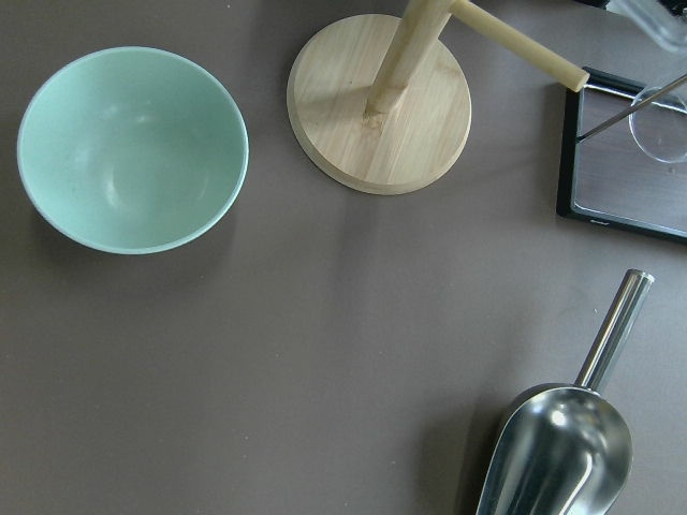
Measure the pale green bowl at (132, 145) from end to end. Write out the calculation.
Actual span ≈ 13.3 cm
Endpoints: (17, 150), (247, 150)
Span in pixels = 247 - 17 = 230 px
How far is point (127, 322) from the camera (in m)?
0.340
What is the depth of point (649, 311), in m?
0.415
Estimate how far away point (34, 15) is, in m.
0.365
